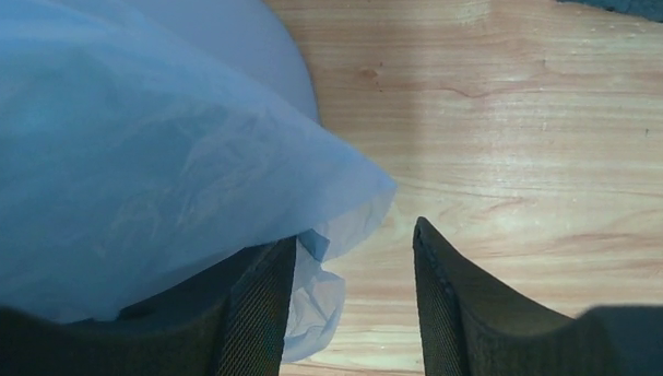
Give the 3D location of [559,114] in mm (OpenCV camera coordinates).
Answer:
(128, -41, 252)

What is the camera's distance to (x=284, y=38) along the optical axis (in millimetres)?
261

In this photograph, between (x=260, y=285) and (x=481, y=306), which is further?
(x=260, y=285)

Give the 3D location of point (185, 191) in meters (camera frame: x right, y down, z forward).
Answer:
(-0.035, 0.001, 0.118)

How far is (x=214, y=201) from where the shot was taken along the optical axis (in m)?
0.12

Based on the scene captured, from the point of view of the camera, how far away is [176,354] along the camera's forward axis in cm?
6.2

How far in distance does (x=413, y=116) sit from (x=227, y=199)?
16.7cm

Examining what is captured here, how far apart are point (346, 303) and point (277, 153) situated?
194 millimetres

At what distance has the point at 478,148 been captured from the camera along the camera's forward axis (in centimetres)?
26.6

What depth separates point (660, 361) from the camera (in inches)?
1.18

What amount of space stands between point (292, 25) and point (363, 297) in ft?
0.57

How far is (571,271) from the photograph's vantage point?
27.2cm

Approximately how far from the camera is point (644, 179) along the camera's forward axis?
0.25m

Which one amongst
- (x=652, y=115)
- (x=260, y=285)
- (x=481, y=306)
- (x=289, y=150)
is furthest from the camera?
(x=652, y=115)

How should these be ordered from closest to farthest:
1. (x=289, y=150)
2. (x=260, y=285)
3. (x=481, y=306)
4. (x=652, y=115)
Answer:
(x=481, y=306)
(x=260, y=285)
(x=289, y=150)
(x=652, y=115)

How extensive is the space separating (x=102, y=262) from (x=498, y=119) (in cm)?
21.8

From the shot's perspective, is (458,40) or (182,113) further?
(458,40)

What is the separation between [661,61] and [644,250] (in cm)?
10.8

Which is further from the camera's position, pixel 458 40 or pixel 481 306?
pixel 458 40

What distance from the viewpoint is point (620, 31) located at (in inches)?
9.24

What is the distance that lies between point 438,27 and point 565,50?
7.0 centimetres

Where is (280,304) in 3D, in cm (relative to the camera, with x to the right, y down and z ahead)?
(-1.3, 3.0, 12.3)

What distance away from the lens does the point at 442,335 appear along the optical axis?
8.3 cm
